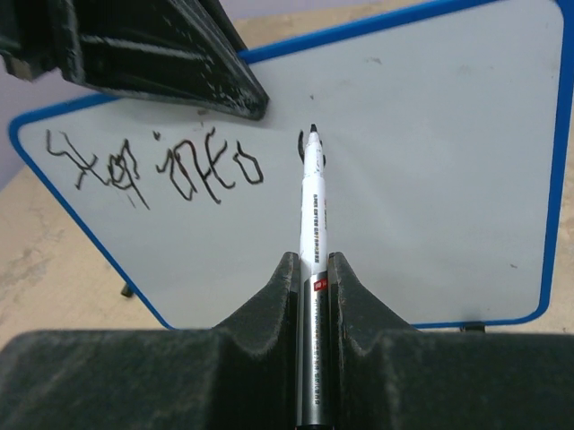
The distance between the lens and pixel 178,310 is 31.4 centimeters.
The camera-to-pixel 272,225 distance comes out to 23.9 centimeters.
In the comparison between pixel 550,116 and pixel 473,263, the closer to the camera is pixel 550,116.
